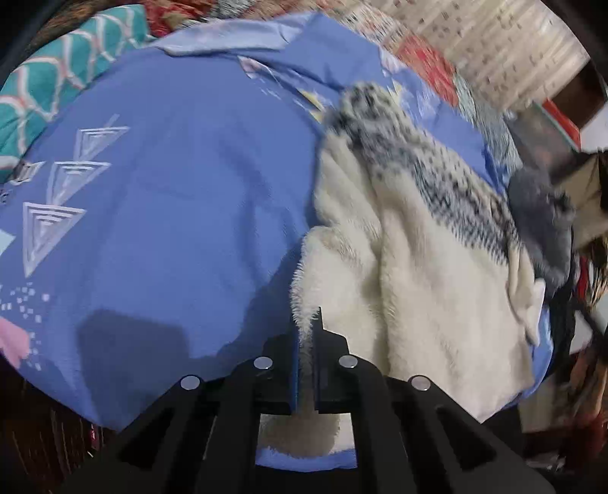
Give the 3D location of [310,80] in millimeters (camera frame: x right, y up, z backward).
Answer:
(11, 349, -362)

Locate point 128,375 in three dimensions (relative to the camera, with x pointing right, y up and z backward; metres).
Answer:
(-0.114, -0.076, -0.106)

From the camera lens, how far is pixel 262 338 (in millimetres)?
151

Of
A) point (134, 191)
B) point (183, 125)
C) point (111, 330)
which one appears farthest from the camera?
point (183, 125)

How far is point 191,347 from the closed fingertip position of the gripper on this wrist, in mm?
76

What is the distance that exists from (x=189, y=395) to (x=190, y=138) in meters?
0.235

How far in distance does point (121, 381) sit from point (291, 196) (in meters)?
0.203

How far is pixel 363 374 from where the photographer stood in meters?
0.072

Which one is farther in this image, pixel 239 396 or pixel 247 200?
pixel 247 200

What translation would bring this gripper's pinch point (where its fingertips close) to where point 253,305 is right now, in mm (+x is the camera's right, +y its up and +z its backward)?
(-35, 3, -27)

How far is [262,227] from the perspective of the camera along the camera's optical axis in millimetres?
183

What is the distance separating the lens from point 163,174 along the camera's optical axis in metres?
0.174

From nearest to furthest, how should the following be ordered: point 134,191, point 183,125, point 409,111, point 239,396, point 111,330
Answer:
point 239,396 < point 111,330 < point 134,191 < point 183,125 < point 409,111

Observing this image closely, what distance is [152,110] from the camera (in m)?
0.202

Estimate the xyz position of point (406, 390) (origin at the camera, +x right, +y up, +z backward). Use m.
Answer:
(0.034, -0.044, -0.065)

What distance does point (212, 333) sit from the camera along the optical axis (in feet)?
0.460

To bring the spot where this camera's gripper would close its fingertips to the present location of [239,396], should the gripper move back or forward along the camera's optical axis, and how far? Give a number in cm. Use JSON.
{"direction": "back", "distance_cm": 6.8}

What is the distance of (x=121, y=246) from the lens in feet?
0.446

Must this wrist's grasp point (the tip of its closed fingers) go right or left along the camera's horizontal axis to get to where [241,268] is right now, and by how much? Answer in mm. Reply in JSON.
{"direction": "left", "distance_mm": 45}

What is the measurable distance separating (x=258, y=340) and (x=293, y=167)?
0.554ft

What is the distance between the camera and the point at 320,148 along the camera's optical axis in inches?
10.25

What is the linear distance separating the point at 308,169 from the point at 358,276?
130 millimetres

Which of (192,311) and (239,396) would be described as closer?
(239,396)

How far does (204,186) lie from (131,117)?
16.5 centimetres

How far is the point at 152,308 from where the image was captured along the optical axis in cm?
13.1

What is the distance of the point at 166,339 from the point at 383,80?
24.30 inches

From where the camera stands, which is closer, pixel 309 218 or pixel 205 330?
pixel 205 330
